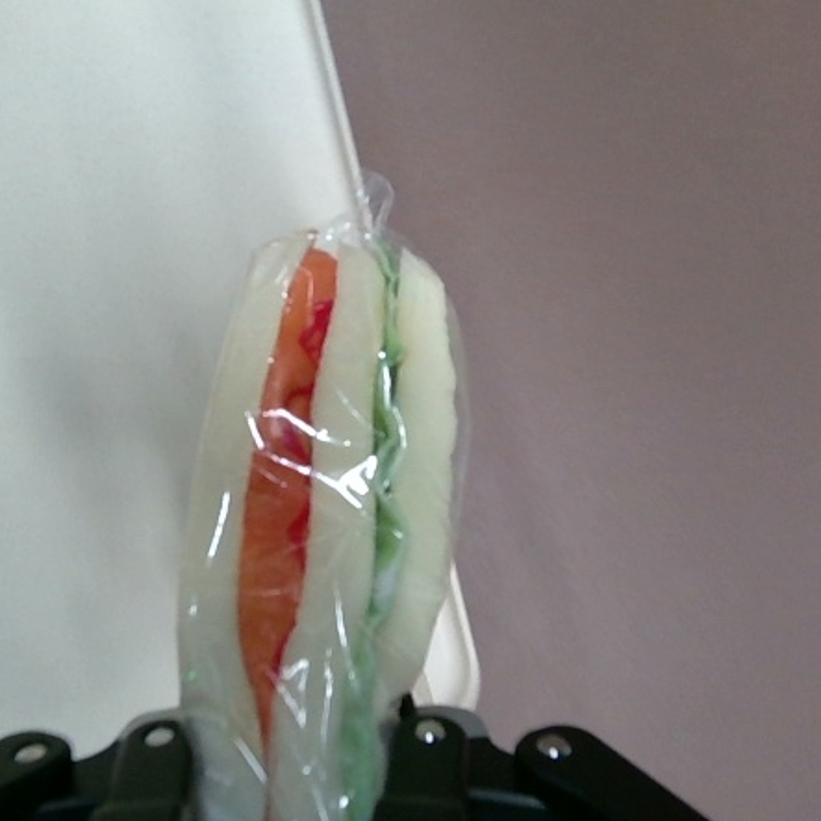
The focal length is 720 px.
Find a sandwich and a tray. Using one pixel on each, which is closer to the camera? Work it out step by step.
Sandwich: pixel (321, 536), depth: about 12.8 cm
Tray: pixel (6, 315), depth: about 30.8 cm
Comparison: 12.8 < 30.8
Answer: sandwich
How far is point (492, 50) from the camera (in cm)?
31.4
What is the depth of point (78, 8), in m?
0.31
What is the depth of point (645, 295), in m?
0.31
